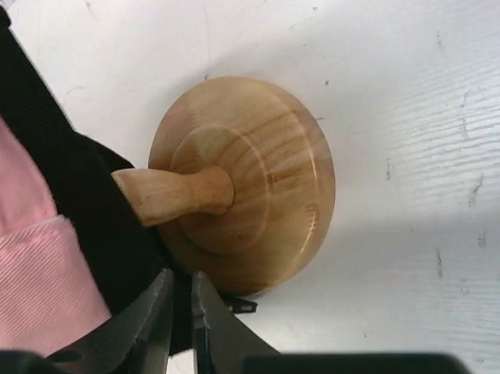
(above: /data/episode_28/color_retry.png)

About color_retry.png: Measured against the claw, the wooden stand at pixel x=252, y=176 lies right.
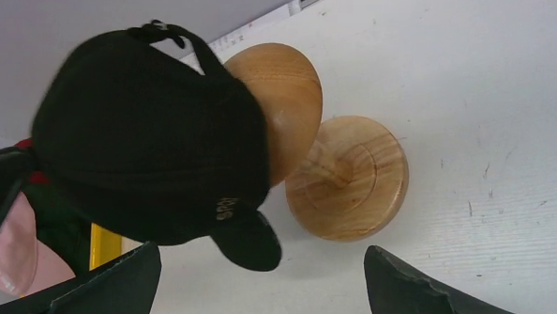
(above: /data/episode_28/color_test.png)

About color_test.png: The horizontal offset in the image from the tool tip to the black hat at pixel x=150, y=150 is 6.8 cm to the left.
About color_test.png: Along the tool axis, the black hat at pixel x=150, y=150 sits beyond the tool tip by 8.0 cm.
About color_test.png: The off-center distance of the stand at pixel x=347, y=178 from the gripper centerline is 8.7 cm to the right.
